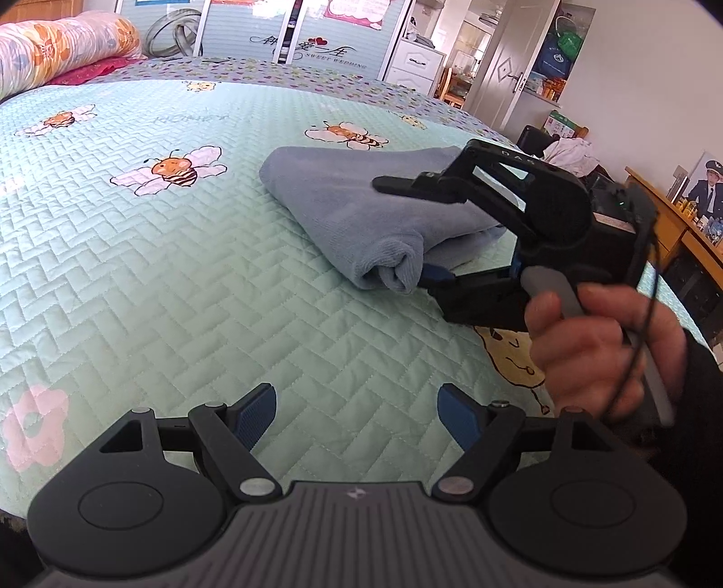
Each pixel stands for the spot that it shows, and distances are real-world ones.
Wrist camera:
what is distance between the spot at pixel (319, 225) and the spot at pixel (528, 53)
=> Roughly 3055 millimetres in a straight line.
How far does the camera sit from the spot at pixel (346, 83)?
=> I'd say 1113 millimetres.
What depth would a depth sensor at the camera report for the spot at pixel (528, 53)?
=> Roughly 1945 millimetres.
Can you estimate how far the spot at pixel (346, 83) is from the spot at pixel (439, 367)?
=> The distance is about 1286 millimetres.
The spot at pixel (319, 225) or the spot at pixel (308, 36): which one is farther away from the camera?
=> The spot at pixel (308, 36) is deeper.
how far apart the spot at pixel (321, 168) and the spot at pixel (326, 256)
=> Around 97 millimetres.
What's the distance from my viewpoint to the spot at pixel (326, 256)?
=> 257 millimetres or so.
